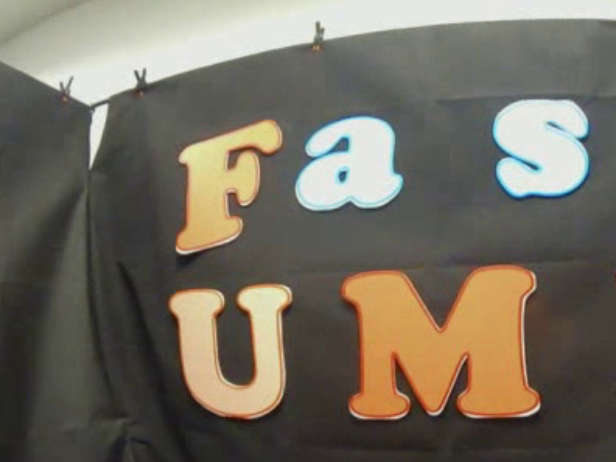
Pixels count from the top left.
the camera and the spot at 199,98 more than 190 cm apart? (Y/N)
N
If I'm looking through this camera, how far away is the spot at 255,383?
105.3 cm
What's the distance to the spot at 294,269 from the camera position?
110.2 cm
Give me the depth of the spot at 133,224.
136.4 cm
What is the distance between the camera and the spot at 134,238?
134.8 cm
